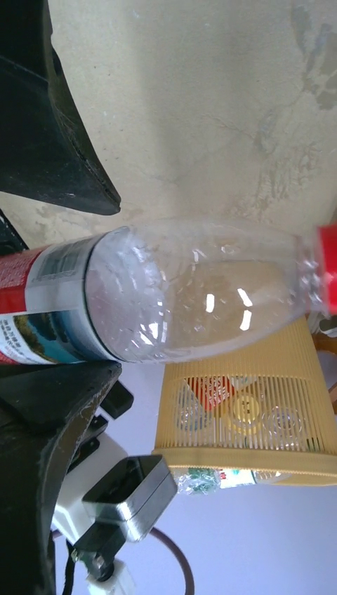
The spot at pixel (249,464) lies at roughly 30.7 centimeters from the camera.
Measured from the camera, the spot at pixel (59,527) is 17.0 centimeters away.
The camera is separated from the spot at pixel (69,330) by 12.8 centimeters.
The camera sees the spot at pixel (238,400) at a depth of 35.9 centimeters.
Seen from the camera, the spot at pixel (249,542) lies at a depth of 54.8 centimeters.
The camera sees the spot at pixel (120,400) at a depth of 21.6 centimeters.
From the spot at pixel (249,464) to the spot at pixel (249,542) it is 37.2 centimeters.
